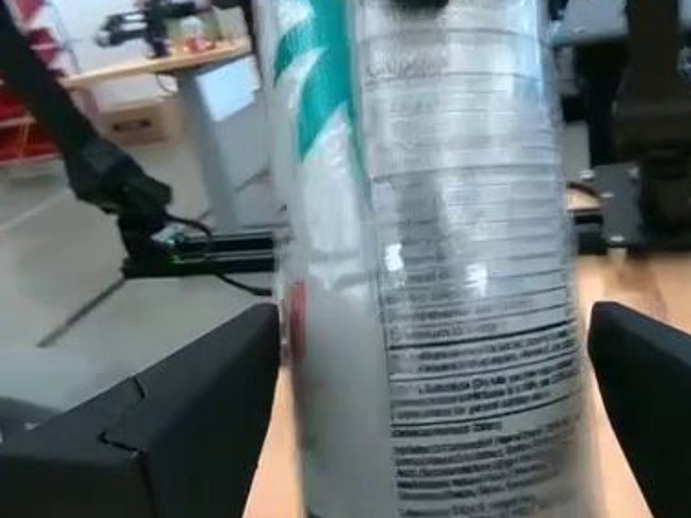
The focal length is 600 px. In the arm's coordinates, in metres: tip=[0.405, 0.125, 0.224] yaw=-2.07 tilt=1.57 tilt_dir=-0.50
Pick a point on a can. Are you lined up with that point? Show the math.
Can: pixel (427, 199)
Going straight down, the gripper lands at: (442, 320)
Gap right in the image ≈ 0.001 m
Gap up in the image ≈ -0.006 m, ignoring height (the point only appears above the landing spot because of the viewpoint)
Image right, in the arm's axes = (cos(yaw), sin(yaw)) = (cos(-2.07), sin(-2.07)) = (-0.479, -0.878)
Image up, in the arm's axes = (-sin(yaw), cos(yaw)) = (0.878, -0.479)
Move = gap right × image right + gap up × image up = 0.001 × (-0.479, -0.878) + (-0.006) × (0.878, -0.479) = (-0.006, 0.002) m
Target = tip + move = (0.405, 0.125) + (-0.006, 0.002) = (0.399, 0.127) m
Distance to move = √((-0.006)² + 0.002²) = 0.006 m
Lined up (within 0.02 m)? 0.006 < 0.02, so yes
